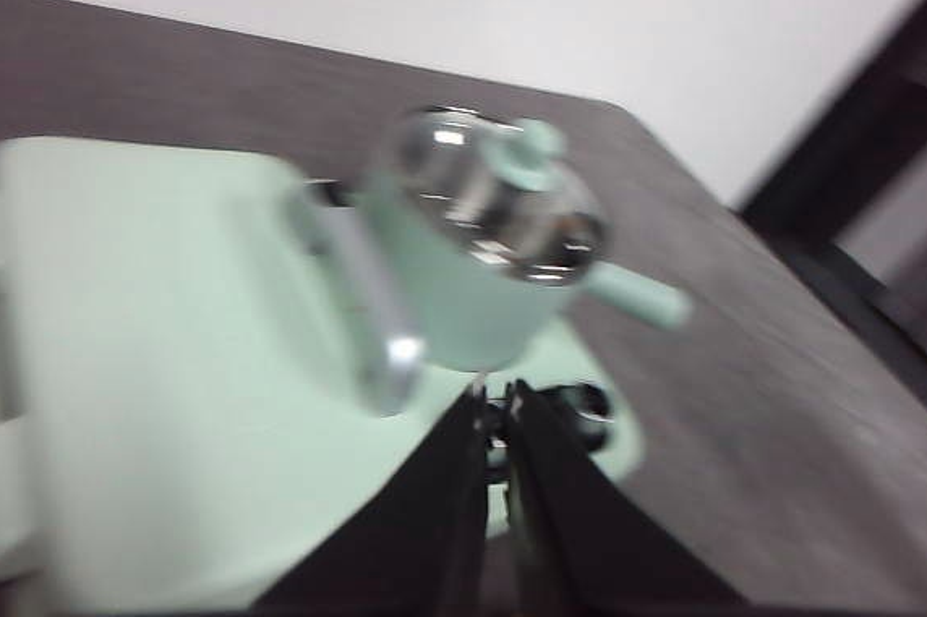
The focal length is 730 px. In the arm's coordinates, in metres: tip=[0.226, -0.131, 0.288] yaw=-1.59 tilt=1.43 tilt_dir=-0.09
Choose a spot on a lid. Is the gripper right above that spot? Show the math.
Lid: pixel (490, 180)
Spot straight below the gripper: below the image
Gap right in the image: about 0.043 m
Gap up in the image: about 0.310 m
Image right, in the arm's axes = (cos(yaw), sin(yaw)) = (cos(-1.59), sin(-1.59)) = (-0.019, -1.000)
Image up, in the arm's axes = (-sin(yaw), cos(yaw)) = (1.000, -0.019)
Move = gap right * image right + gap up * image up = 0.043 * (-0.019, -1.000) + 0.310 * (1.000, -0.019) = (0.309, -0.049) m
Target = tip + move = (0.226, -0.131) + (0.309, -0.049) = (0.535, -0.180) m
Distance to move = sqrt(0.309^2 + (-0.049)^2) = 0.313 m
Lined up (within 0.02 m)? 0.313 >= 0.02, so no
